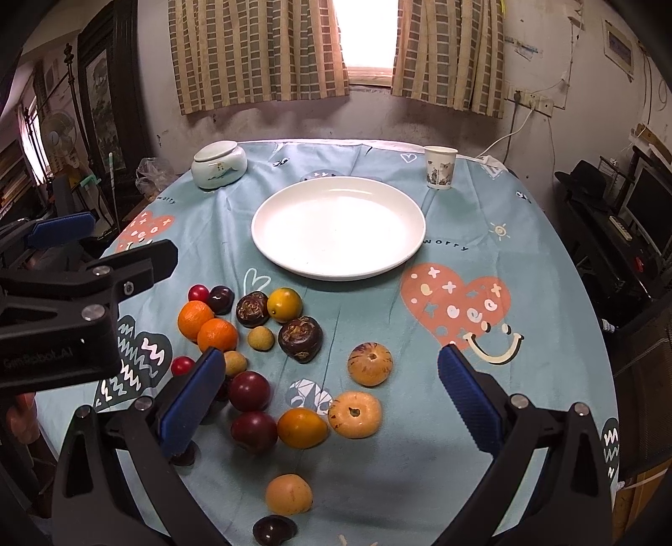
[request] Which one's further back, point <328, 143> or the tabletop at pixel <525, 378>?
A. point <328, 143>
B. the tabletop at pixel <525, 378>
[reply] A.
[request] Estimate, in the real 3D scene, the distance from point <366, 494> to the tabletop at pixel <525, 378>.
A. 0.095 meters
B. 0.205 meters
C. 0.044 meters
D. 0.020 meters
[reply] B.
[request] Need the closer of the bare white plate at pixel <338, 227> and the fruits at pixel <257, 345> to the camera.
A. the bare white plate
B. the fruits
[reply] B.
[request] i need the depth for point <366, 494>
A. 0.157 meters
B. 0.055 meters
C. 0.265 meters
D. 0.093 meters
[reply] A.
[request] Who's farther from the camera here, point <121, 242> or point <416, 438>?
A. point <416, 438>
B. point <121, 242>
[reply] B.
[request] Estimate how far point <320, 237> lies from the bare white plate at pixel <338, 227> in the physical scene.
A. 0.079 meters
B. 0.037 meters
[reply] B.
